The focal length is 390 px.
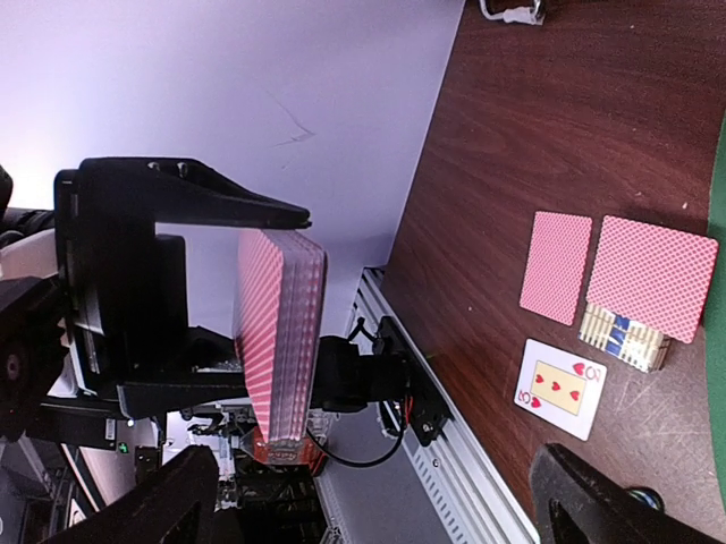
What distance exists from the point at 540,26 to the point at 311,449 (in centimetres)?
87.7

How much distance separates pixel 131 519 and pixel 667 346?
280 mm

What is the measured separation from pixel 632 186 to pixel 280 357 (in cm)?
26.5

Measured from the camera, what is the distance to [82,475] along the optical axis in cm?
312.1

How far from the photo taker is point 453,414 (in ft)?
1.33

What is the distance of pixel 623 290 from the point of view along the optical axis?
218 millimetres

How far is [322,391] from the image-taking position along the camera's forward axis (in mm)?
409

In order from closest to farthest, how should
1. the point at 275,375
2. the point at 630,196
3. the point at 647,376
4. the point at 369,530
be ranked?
the point at 275,375
the point at 647,376
the point at 630,196
the point at 369,530

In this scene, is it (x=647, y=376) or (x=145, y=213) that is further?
(x=647, y=376)

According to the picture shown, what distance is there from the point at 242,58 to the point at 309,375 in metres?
0.47

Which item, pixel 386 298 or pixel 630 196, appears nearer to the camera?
pixel 630 196

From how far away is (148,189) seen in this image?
120 mm

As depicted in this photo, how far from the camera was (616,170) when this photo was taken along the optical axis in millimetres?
243

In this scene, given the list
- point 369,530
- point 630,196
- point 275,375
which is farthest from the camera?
point 369,530

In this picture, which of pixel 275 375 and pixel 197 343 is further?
pixel 197 343

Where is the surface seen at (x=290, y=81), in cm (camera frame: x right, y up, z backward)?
(-10.5, 25.4, -47.1)

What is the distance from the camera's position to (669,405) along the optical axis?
18.9 centimetres

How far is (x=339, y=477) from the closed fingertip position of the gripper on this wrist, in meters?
0.72

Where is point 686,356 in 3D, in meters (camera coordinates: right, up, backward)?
(0.204, -0.056, -0.183)

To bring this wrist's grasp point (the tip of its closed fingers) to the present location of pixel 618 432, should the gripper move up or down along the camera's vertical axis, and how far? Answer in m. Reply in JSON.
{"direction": "down", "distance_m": 0.064}

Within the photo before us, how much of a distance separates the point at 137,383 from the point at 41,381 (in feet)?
0.16

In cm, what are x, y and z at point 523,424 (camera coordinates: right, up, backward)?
(14.0, -14.1, -31.1)

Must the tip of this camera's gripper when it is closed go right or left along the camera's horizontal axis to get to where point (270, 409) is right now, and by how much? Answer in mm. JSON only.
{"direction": "left", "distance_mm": 31}

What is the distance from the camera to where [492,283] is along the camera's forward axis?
14.61 inches

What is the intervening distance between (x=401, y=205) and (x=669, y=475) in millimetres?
527

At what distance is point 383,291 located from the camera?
593mm

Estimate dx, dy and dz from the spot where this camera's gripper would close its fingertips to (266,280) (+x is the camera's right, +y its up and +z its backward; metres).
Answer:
(-0.032, 0.051, -0.021)
